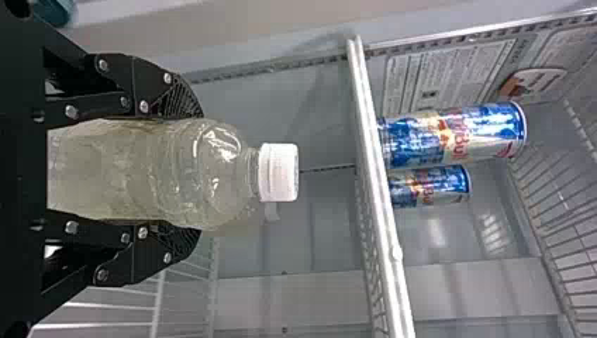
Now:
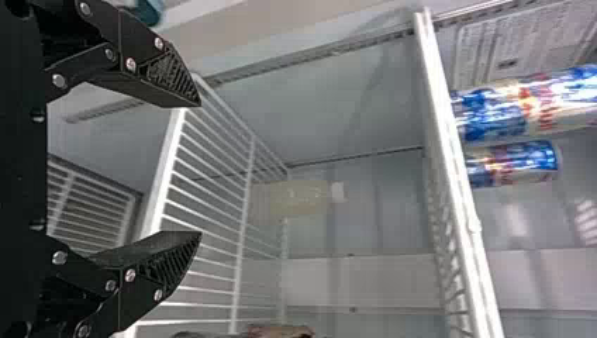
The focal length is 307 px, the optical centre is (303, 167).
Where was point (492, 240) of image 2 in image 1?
[416, 255]
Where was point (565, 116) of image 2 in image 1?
[474, 148]
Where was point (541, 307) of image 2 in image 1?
[455, 316]
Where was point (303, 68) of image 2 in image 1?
[237, 83]
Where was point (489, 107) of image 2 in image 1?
[412, 136]
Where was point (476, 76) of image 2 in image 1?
[402, 103]
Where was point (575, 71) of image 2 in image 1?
[481, 108]
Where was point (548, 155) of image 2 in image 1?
[461, 179]
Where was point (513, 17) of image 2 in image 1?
[433, 54]
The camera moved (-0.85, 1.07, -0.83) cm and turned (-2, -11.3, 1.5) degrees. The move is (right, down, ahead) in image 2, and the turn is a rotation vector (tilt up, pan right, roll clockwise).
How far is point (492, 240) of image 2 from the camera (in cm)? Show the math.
Match in image 1: (416, 255)
Lens distortion: small
Without the rotation = (416, 255) rotated by (2, 11.3, -1.5) degrees = (492, 248)
Shift in y = 248 − 240 = 8 px, too small to triangulate
Depth by eye ≈ 50.6 cm
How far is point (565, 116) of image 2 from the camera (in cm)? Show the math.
Match in image 1: (474, 148)
Lens distortion: small
Without the rotation = (474, 148) rotated by (2, 11.3, -1.5) degrees = (564, 128)
Shift in y = 128 − 116 = 12 px
Pixels from centre = 128 − 167 = -39 px
Depth = (focal length × move down − pixels from centre × move ahead) ÷ shift = (307 × 1.07 − (-39) × (-0.83)) ÷ 12 = (328.49 − 32.37) ÷ 12 = 296.12 ÷ 12 = 24.7 cm
